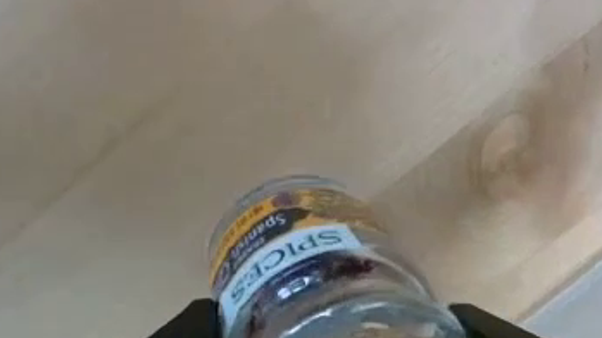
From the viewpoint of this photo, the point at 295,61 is 115 millimeters away.
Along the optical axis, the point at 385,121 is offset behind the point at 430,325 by 46 millimeters.
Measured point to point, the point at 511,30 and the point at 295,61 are 48 millimeters apart.
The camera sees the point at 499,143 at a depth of 135 millimeters.
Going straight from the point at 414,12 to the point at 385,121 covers 23 millimeters.
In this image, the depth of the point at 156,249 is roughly 124 millimeters.
